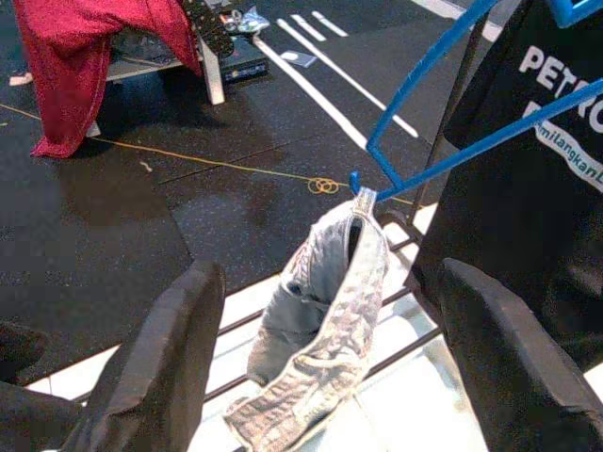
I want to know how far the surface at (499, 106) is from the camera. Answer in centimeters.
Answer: 54.9 centimeters
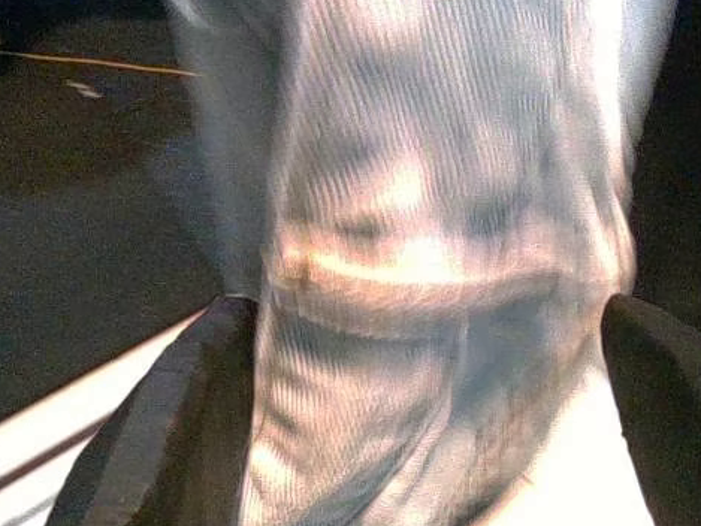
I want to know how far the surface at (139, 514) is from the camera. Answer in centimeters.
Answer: 6.3 centimeters
